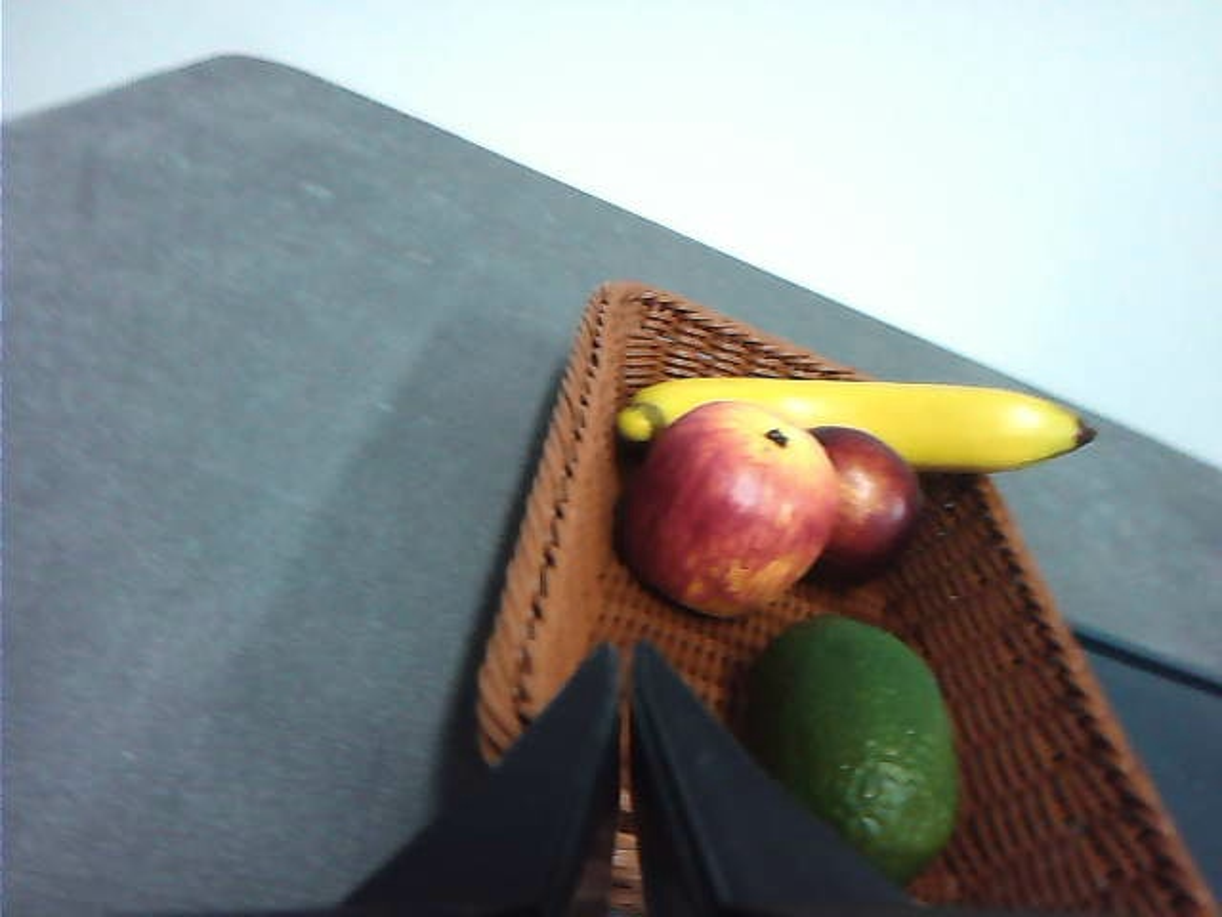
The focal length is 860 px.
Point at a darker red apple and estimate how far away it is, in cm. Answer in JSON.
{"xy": [869, 499], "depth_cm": 32.6}
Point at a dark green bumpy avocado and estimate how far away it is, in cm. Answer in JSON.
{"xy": [850, 742], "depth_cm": 22.5}
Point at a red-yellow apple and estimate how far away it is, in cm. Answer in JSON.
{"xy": [728, 507], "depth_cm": 27.6}
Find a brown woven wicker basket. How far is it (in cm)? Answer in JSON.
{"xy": [554, 556], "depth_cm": 22.3}
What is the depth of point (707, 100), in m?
0.641
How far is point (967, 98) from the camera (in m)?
0.636
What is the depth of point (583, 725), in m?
0.096
